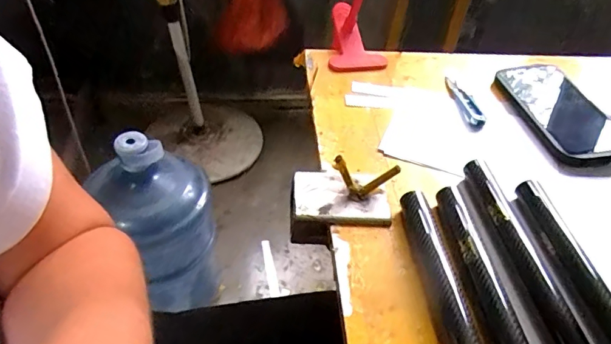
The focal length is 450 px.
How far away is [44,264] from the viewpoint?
0.27 meters

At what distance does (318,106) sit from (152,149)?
1.460 feet

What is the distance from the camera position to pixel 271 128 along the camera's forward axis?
1.69 meters

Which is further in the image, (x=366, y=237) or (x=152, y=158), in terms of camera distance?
(x=152, y=158)

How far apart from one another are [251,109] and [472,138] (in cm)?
129.6

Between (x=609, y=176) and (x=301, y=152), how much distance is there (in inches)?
49.83

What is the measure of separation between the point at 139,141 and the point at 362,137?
50.8cm

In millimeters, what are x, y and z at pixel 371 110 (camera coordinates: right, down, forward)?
(71, -66, 492)

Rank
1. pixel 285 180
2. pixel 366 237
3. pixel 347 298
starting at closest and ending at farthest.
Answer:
pixel 347 298
pixel 366 237
pixel 285 180

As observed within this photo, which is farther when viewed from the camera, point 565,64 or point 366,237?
point 565,64

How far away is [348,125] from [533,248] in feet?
0.69

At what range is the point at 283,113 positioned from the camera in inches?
65.48

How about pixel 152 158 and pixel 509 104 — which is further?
pixel 152 158

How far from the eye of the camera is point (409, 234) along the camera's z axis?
0.36 meters

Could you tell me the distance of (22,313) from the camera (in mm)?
249

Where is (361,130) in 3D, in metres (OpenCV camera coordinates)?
(0.058, -0.042, 0.468)

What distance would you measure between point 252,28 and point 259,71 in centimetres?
18.5

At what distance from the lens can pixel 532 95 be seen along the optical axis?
0.56 m

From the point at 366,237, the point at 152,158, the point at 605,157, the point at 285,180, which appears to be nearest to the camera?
the point at 366,237

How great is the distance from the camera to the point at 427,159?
0.44 metres

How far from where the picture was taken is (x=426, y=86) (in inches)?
21.29

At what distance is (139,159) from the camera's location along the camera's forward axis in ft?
2.67

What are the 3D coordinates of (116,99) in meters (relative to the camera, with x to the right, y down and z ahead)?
(-0.621, -0.238, 1.488)
